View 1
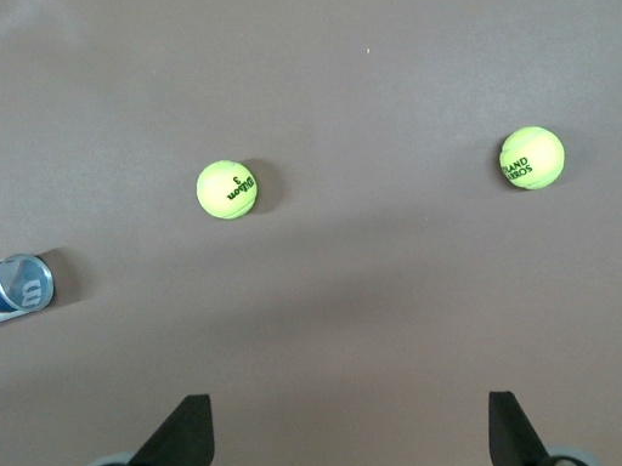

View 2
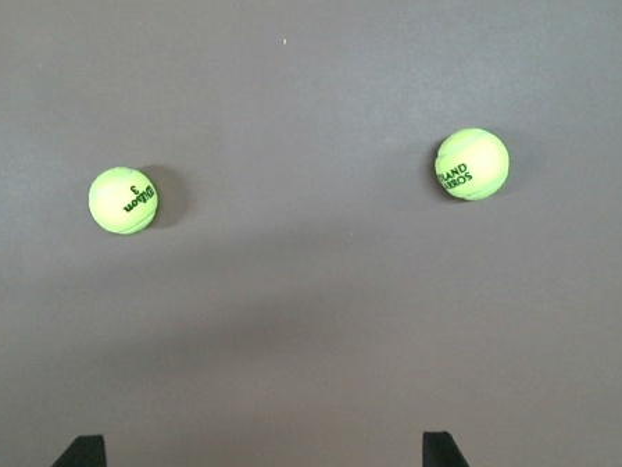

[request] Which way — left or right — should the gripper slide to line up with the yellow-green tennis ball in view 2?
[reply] right
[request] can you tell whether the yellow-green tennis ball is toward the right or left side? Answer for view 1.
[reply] right
